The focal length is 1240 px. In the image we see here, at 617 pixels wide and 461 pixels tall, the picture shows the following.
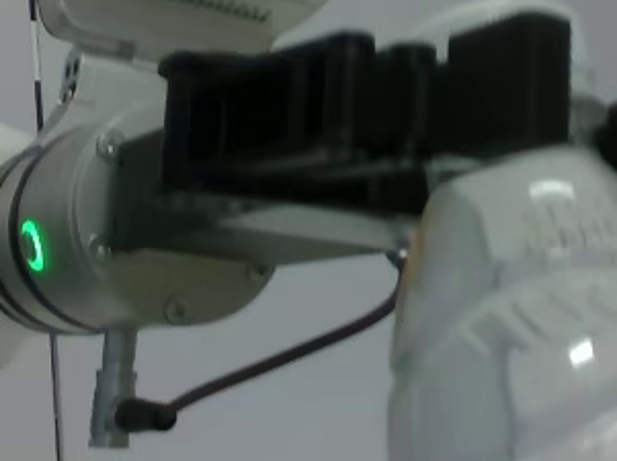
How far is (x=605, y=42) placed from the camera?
0.832 meters

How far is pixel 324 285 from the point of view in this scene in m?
0.797

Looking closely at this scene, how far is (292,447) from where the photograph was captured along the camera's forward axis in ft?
2.618

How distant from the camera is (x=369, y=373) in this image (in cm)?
80.7

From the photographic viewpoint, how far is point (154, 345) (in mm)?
776

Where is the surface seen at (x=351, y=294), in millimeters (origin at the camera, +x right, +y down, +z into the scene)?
(28, 41, 801)

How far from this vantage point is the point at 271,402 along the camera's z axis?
31.24 inches

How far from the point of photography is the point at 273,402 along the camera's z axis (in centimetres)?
79.4

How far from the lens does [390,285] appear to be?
2.648ft

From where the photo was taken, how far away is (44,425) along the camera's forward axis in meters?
0.768
